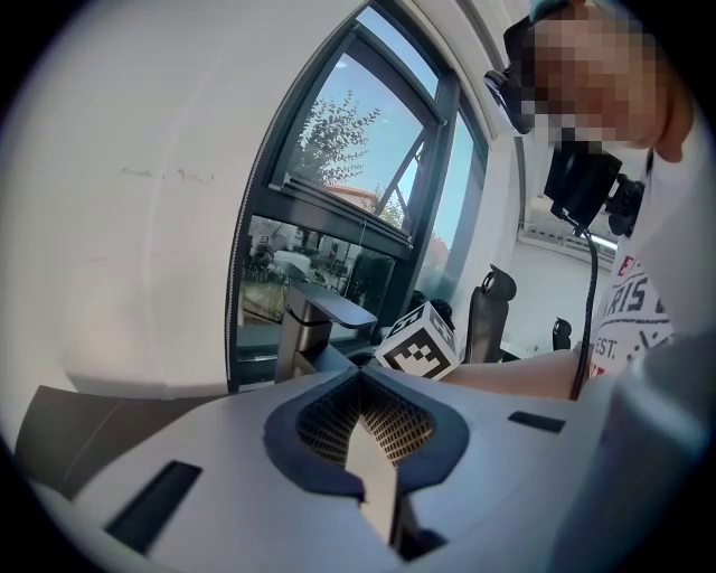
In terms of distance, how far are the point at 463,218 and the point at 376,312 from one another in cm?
125.0

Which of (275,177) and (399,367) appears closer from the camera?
(399,367)

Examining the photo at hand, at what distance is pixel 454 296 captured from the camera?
56.85 inches

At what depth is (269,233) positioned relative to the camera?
55.2 cm

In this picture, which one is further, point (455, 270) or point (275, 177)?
point (455, 270)

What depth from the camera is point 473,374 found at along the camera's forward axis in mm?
170

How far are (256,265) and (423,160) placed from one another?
99.9cm

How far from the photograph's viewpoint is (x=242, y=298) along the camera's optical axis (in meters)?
0.59

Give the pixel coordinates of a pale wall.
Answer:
(135, 223)

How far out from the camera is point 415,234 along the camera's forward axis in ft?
2.78

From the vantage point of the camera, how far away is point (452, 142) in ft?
2.42

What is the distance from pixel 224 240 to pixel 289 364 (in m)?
0.16

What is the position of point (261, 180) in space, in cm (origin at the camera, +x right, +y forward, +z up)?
(-23.2, 33.6, 25.0)

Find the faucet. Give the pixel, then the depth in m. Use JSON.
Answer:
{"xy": [316, 325], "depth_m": 0.163}

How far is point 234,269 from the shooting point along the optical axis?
35.2 centimetres

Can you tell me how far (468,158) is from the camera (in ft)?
3.78

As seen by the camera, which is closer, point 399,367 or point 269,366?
point 399,367

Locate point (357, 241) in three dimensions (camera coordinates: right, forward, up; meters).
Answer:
(-0.002, 0.647, 0.171)

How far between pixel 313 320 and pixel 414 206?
88.0cm
